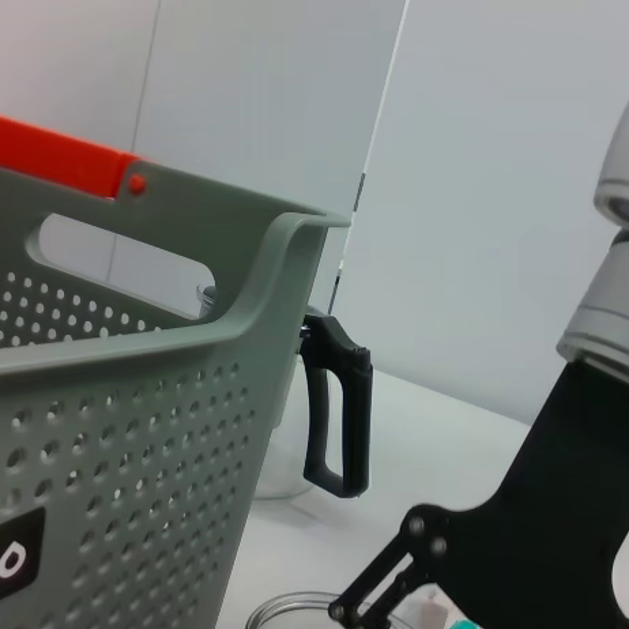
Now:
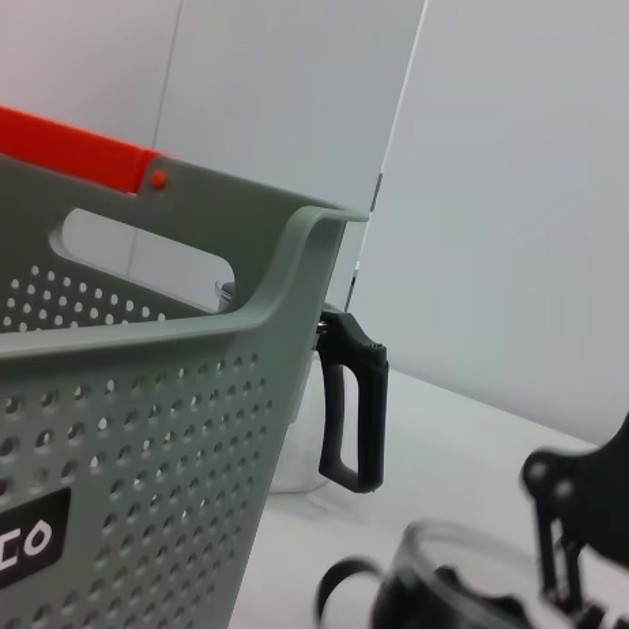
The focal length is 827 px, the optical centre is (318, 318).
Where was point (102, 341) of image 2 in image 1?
[78, 356]
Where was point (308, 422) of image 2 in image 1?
[292, 426]
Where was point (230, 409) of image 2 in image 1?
[211, 420]
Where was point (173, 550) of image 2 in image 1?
[154, 565]
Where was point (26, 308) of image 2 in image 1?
[3, 315]
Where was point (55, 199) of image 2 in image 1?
[30, 204]
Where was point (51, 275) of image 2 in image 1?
[27, 282]
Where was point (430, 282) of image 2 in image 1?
[414, 282]
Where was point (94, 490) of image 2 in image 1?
[70, 509]
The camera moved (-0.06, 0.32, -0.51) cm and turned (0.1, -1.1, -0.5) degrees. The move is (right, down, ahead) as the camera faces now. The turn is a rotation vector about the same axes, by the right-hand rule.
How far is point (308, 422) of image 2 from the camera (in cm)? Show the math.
Same point in image 1: (292, 426)
Lens distortion: small
Without the rotation = (292, 426) rotated by (-0.1, 1.1, 0.5) degrees = (307, 427)
Parallax in y = 427 - 422 = 5 px, too small to triangulate
Depth by eye ≈ 64.8 cm
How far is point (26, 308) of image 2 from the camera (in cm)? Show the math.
Same point in image 1: (3, 315)
Lens distortion: small
Without the rotation = (3, 315) rotated by (-0.1, 1.1, 0.5) degrees = (21, 314)
Parallax in y = 314 - 308 = 6 px, too small to triangulate
Depth by eye ≈ 42.1 cm
